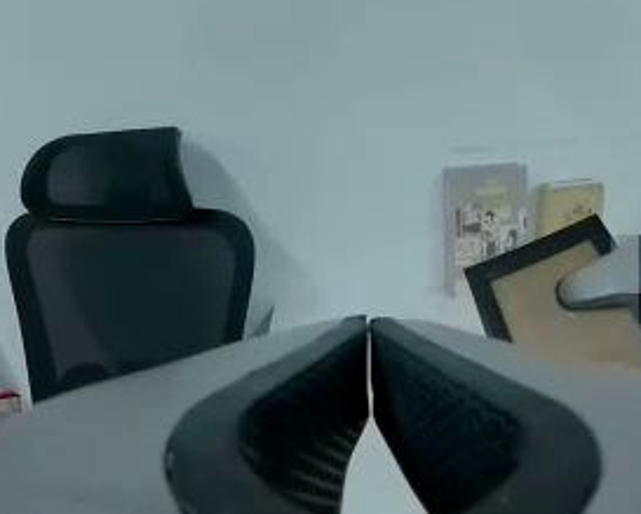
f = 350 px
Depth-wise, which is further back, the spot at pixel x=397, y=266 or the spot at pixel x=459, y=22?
the spot at pixel x=397, y=266

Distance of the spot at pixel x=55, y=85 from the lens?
64cm

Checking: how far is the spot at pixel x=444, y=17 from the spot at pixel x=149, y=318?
82cm

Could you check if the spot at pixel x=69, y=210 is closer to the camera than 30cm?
no

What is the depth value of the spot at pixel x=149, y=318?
67cm

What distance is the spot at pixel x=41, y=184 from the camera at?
61cm

